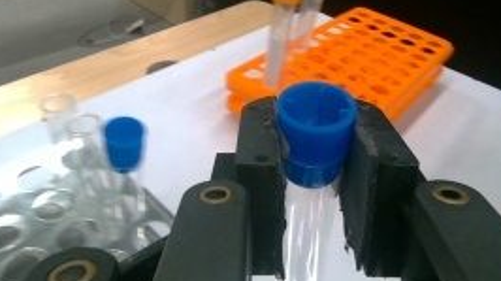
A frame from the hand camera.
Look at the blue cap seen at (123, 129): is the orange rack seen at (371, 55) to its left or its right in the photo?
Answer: right
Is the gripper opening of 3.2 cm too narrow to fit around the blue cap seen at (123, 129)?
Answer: No
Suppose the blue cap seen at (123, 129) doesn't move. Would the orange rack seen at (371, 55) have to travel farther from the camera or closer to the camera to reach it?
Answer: closer
